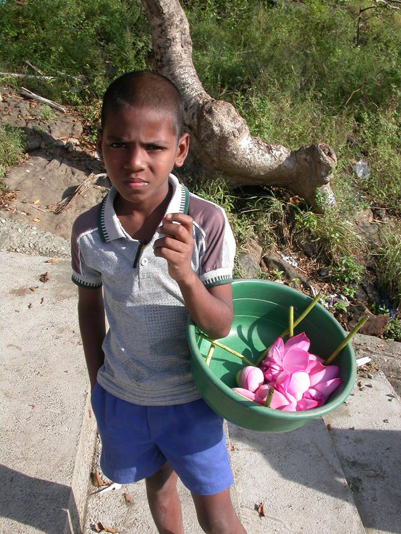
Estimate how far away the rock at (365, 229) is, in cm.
460.2
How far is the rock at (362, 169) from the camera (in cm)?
504.7
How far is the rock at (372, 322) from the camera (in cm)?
382.4
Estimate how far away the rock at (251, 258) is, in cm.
397.7
